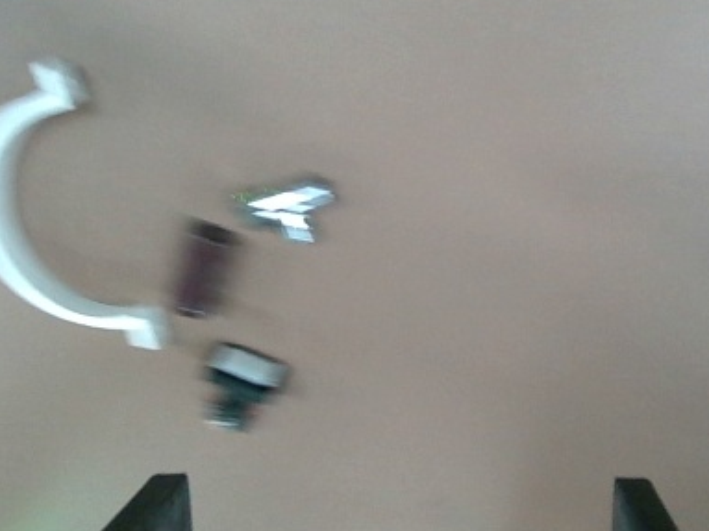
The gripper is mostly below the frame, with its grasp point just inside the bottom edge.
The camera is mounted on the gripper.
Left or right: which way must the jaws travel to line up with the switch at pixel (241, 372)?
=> left
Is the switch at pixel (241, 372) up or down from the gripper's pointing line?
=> down
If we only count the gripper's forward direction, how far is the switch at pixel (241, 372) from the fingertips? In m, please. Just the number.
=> 0.338
